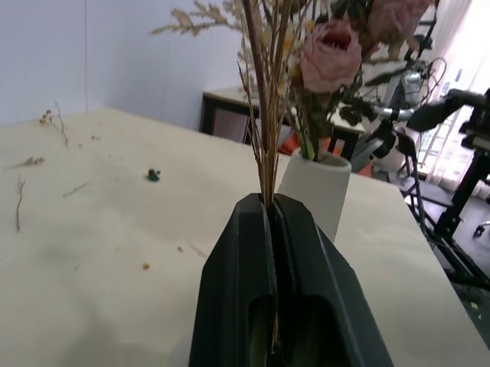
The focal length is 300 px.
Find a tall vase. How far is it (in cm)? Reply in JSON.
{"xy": [329, 187], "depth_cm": 27.4}
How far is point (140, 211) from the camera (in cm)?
40.5
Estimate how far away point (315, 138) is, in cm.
26.2
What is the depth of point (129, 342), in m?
0.232
